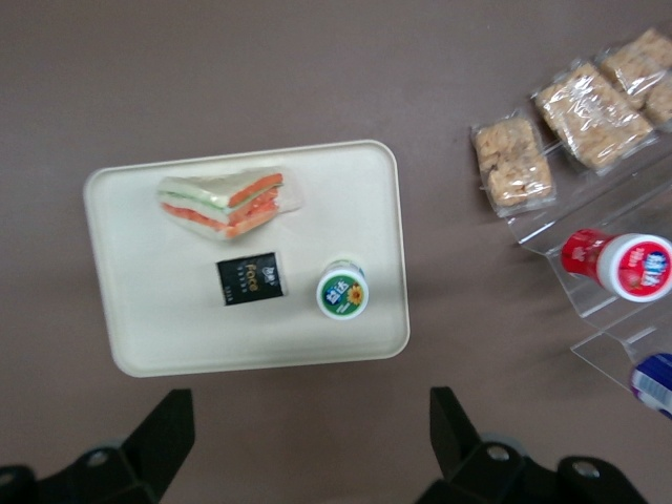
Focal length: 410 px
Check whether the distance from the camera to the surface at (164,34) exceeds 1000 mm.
no
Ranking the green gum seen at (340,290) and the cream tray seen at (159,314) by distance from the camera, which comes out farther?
the cream tray
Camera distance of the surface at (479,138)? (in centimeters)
roughly 45.4 cm
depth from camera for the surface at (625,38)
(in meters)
roughly 0.453 m
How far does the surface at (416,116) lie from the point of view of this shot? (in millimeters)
roughly 472 mm
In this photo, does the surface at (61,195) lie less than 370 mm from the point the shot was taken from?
no
